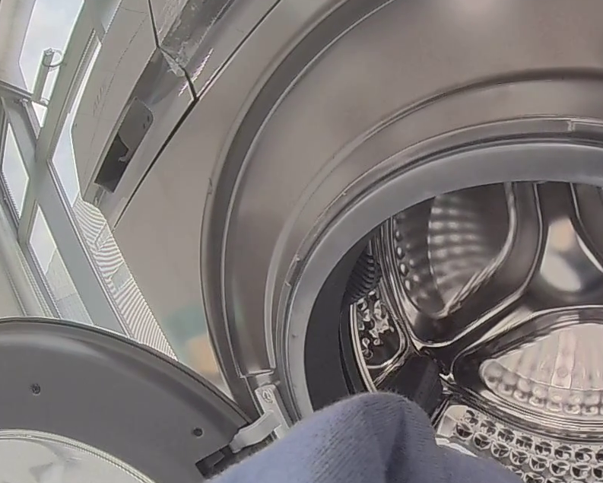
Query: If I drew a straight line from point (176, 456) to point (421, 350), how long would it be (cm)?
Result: 38.4
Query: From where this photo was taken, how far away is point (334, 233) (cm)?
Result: 19.7
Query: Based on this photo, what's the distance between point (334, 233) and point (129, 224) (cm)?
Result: 22.1
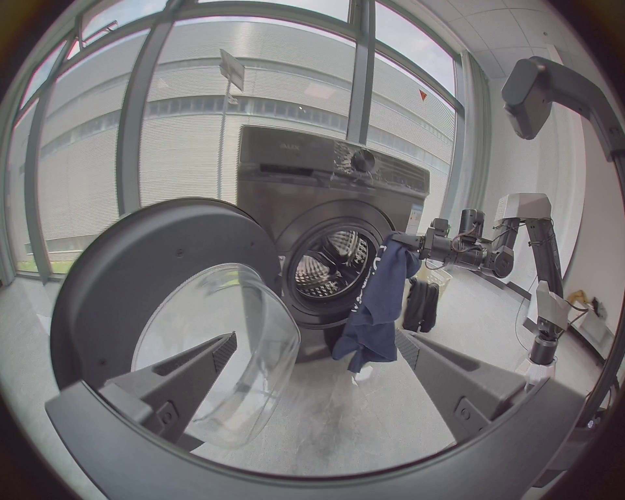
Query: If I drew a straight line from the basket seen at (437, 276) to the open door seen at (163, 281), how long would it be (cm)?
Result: 127.9
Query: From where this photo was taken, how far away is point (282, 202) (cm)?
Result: 37.9
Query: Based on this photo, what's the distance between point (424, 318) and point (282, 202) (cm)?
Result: 97.3
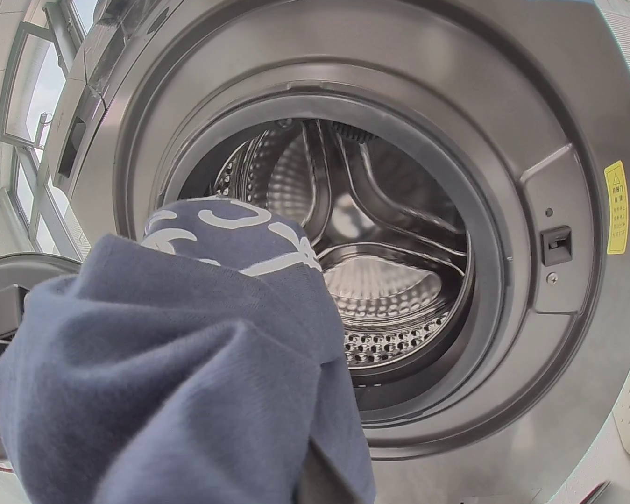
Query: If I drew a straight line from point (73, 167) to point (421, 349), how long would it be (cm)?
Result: 49.8
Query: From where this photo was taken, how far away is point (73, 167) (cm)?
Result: 22.0
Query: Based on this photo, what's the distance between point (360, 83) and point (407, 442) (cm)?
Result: 32.4
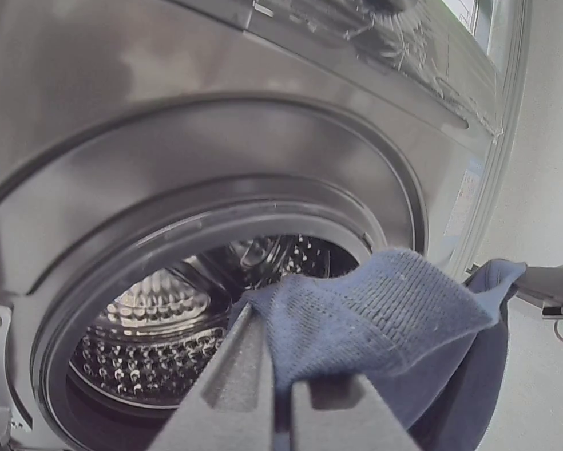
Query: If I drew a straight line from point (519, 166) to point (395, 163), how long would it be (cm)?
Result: 236.0
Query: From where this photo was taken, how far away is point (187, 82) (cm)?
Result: 13.0
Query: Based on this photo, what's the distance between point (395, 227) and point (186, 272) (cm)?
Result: 37.8
